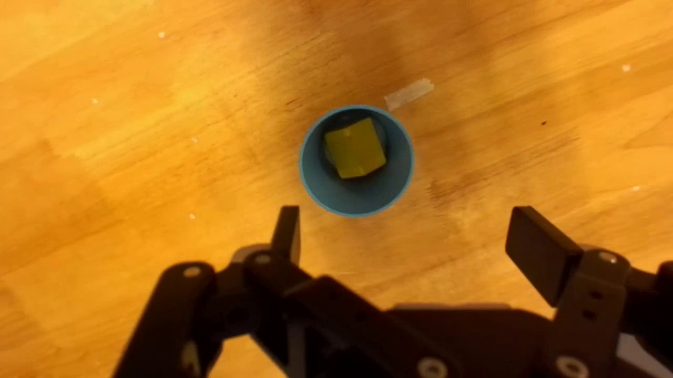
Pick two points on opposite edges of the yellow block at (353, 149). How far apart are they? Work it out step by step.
True span: about 4.2 cm
Opposite edges: (345, 127), (363, 175)
Apparent span = sqrt((363 - 345)^2 + (175 - 127)^2) = 51 px
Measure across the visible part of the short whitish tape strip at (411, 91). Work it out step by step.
True span: about 4.3 cm
Opposite edges: (386, 104), (431, 82)
Apparent span = sqrt((431 - 386)^2 + (104 - 82)^2) = 50 px
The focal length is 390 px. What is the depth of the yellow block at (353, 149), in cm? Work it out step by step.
Distance = focal length * true span / apparent span = 390 * 4.2 / 51 = 32.1 cm
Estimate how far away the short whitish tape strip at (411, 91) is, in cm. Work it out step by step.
Distance = focal length * true span / apparent span = 390 * 4.3 / 50 = 33.5 cm
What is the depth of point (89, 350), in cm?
42.7
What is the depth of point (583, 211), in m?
0.36
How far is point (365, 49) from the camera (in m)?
0.33
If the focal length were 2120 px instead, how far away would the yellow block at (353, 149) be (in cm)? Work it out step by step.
Distance = focal length * true span / apparent span = 2120 * 4.2 / 51 = 174.6 cm
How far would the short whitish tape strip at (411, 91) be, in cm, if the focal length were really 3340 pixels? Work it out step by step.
Distance = focal length * true span / apparent span = 3340 * 4.3 / 50 = 287.2 cm
